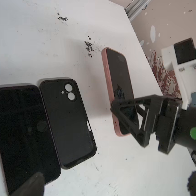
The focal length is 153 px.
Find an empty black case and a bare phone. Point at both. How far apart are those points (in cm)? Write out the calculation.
Empty black case: pixel (67, 122), depth ≈ 28.2 cm
Bare phone: pixel (24, 133), depth ≈ 22.8 cm
Gap across the image ≈ 4.7 cm
Depth gap = 28.2 - 22.8 = 5.4 cm
Total distance = √(gap across the image² + depth gap²) = √(4.7² + 5.4²) = 7.2 cm
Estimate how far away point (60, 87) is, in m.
0.30
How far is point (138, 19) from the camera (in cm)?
69.9
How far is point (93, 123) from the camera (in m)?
0.32
